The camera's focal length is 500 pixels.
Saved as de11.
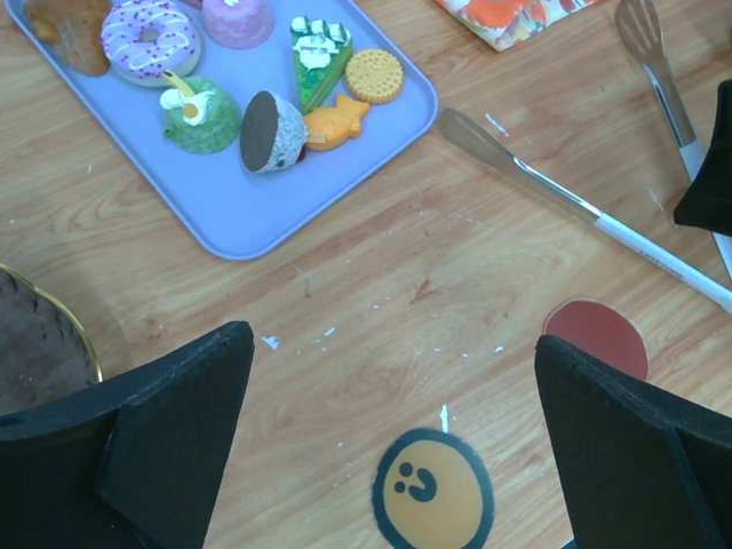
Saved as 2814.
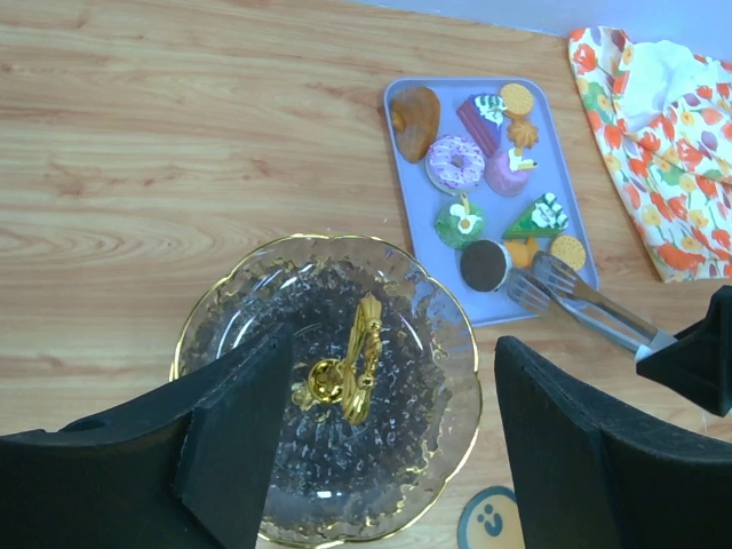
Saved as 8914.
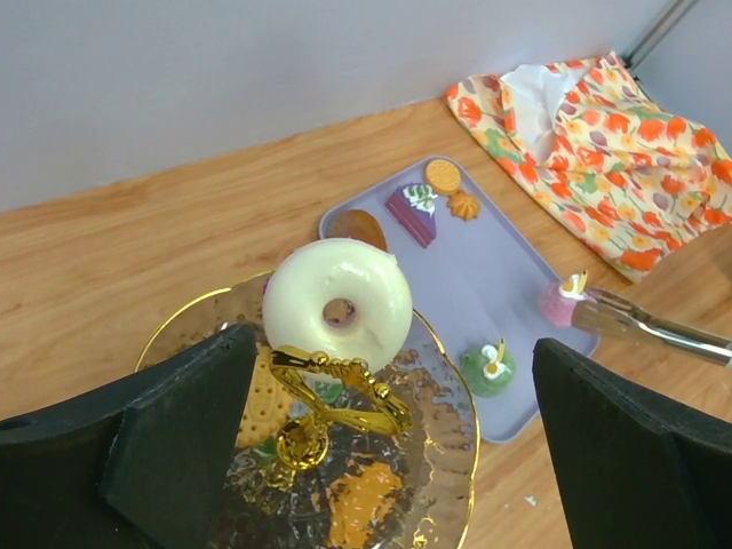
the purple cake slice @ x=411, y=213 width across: 6 centimetres
